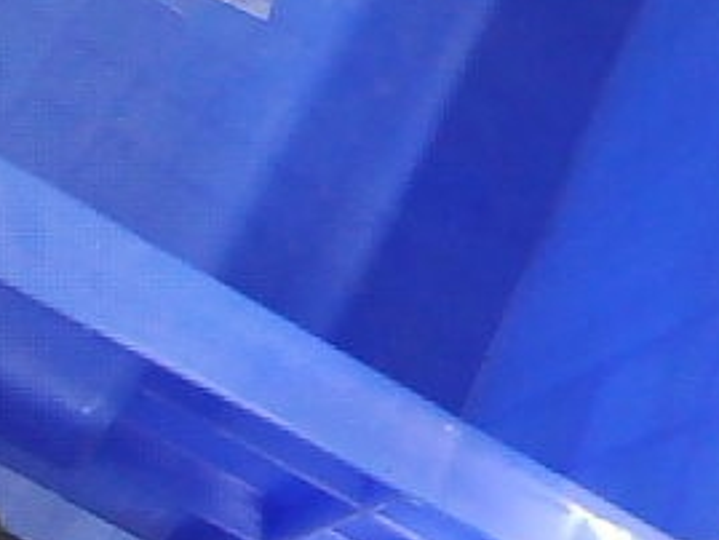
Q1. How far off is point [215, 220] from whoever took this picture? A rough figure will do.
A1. Looks like 37 centimeters.

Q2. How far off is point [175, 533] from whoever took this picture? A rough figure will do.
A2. Looks like 31 centimeters.

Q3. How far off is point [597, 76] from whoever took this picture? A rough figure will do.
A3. Looks like 44 centimeters.

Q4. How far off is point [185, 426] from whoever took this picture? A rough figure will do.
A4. Looks like 22 centimeters.

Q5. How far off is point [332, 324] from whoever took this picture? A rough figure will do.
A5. Looks like 37 centimeters.

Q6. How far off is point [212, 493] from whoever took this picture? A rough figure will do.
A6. Looks like 24 centimeters.

